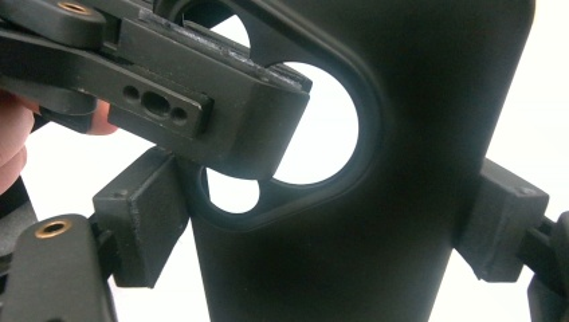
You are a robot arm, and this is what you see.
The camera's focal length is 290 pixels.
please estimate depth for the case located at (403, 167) about 2.9 in
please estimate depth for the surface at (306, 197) about 3.1 in
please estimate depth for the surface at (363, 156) about 2.9 in
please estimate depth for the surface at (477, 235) about 3.0 in
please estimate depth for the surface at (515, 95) about 10.0 in
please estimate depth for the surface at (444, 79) about 2.5 in
